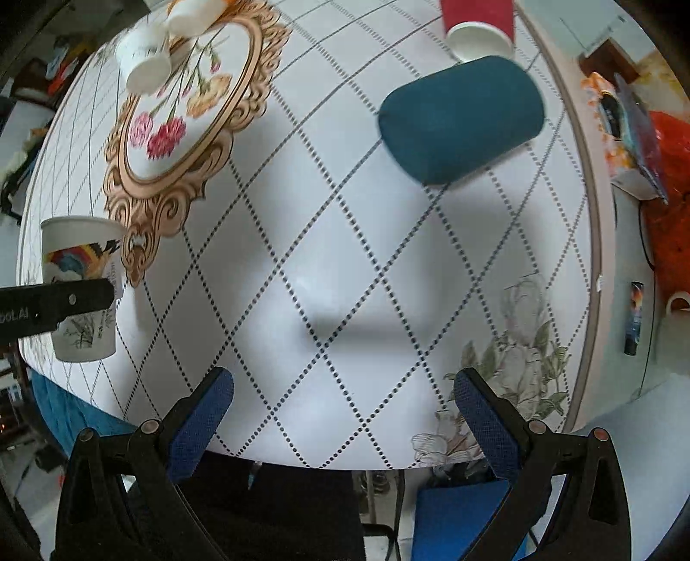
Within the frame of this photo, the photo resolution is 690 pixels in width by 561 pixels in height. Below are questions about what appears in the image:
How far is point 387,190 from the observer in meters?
0.17

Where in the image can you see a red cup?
(479, 30)

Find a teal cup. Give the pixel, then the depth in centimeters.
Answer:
(461,121), 10.9 centimeters

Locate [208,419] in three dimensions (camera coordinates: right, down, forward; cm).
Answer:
(-5.0, 4.7, 8.2)

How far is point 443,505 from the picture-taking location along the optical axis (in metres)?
0.41

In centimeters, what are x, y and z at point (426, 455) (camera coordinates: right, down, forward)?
(6.4, 12.7, 17.1)

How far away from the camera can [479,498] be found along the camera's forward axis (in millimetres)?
394

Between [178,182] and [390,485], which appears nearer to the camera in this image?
[178,182]

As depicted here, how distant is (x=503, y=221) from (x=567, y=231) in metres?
0.07

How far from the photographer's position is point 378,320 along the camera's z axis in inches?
6.70

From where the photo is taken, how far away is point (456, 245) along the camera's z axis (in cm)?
16.7

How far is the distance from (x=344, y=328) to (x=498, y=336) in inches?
4.40

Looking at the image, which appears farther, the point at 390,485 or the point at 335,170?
the point at 390,485

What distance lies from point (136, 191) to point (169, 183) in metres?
0.04

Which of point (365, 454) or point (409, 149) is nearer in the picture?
point (409, 149)

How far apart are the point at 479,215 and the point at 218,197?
7.48 inches

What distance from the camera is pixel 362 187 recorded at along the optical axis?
16.8 cm

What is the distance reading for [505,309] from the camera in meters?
0.17

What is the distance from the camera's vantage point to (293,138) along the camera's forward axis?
0.551 feet
